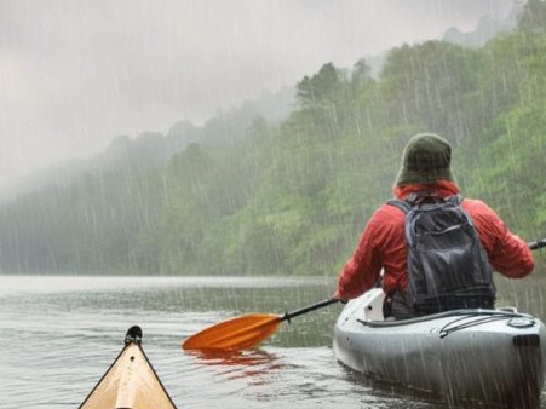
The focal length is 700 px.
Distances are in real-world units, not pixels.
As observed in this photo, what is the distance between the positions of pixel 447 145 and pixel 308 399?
2.22 m

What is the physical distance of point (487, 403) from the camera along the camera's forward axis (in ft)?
16.8

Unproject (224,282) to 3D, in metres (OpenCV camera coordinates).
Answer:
(-2.94, 4.63, 41.79)

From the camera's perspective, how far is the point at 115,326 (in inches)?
480

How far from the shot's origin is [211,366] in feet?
24.3

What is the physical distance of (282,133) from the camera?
76.8 meters

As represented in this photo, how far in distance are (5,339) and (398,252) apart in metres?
6.69

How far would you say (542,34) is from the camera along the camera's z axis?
47.1 m

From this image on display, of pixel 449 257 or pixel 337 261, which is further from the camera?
pixel 337 261

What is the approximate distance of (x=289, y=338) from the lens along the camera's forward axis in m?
10.4

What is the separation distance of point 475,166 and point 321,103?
24.0 metres

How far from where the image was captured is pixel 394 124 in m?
57.7

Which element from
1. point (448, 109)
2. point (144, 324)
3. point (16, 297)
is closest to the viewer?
point (144, 324)

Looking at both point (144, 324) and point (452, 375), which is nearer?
point (452, 375)

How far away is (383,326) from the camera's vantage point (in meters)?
6.09

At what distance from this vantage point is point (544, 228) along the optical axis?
3502cm

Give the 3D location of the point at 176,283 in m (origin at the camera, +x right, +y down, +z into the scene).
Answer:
(-5.77, 4.69, 41.31)

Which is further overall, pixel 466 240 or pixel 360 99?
pixel 360 99

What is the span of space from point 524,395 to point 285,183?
66383mm

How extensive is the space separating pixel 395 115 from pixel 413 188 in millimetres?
53244

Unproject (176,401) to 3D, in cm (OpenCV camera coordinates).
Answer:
(-76, 153, 543)

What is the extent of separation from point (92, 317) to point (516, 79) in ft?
136

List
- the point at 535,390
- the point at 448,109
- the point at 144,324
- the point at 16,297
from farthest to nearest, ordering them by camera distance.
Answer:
the point at 448,109, the point at 16,297, the point at 144,324, the point at 535,390
